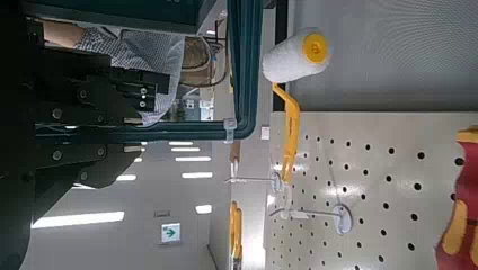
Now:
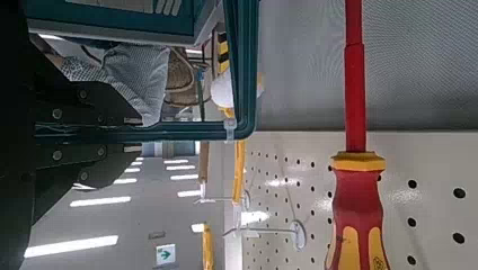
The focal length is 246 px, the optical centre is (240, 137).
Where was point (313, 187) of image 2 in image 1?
[367, 170]
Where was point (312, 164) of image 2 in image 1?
[367, 147]
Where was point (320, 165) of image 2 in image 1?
[377, 148]
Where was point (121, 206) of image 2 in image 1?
[125, 184]
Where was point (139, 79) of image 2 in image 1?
[157, 54]
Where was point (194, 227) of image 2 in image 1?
[199, 208]
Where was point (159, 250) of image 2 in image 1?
[164, 228]
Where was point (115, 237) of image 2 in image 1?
[121, 214]
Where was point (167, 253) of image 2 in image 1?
[172, 231]
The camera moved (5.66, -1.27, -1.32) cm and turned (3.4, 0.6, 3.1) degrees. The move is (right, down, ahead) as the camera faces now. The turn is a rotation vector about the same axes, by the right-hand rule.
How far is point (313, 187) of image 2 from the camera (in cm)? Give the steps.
Same point in image 1: (367, 170)
Lens distortion: small
Without the rotation = (367, 170) rotated by (-3.4, -0.6, -3.1) degrees = (367, 178)
Parallax in x = 367 - 313 = 54 px
Pixels from centre = 367 - 240 = 127 px
Depth = (focal length × move right - pixels from centre × move ahead) / parallax = (246 × 5.66 - 127 × (-1.32)) / 54 = (1392.36 - (-167.64)) / 54 = 1560 / 54 = 28.9 cm
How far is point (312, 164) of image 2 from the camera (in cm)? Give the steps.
Same point in image 1: (367, 147)
Lens distortion: small
Without the rotation = (367, 147) rotated by (-3.4, -0.6, -3.1) degrees = (365, 155)
Parallax in x = 365 - 312 = 53 px
Pixels from centre = 365 - 240 = 125 px
Depth = (focal length × move right - pixels from centre × move ahead) / parallax = (246 × 5.66 - 125 × (-1.32)) / 53 = (1392.36 - (-165)) / 53 = 1557.36 / 53 = 29.4 cm
